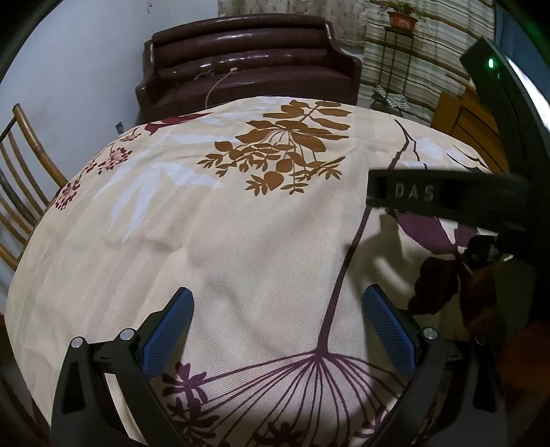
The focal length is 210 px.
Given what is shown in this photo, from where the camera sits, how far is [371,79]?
1.706m

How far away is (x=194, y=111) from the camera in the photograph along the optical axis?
1294 mm

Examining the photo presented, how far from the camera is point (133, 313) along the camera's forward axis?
0.100 metres

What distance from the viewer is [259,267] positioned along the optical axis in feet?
0.396

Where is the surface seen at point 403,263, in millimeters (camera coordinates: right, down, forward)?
(81, 21, 120)

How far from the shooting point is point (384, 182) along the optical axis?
0.090 m

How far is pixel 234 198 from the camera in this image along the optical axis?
15.5 centimetres

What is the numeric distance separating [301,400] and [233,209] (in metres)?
0.127

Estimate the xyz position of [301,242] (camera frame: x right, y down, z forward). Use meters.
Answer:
(0.015, 0.007, 0.131)

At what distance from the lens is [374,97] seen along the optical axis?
65.15 inches

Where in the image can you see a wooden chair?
[21,179]

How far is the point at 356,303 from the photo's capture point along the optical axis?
0.107m

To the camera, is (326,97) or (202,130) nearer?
(202,130)

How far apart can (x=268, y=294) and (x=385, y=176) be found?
0.085 metres

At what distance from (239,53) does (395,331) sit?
221.6 cm

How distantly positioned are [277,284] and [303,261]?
0.020 metres

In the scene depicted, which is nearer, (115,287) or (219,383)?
(219,383)

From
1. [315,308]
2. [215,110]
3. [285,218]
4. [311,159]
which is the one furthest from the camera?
[215,110]
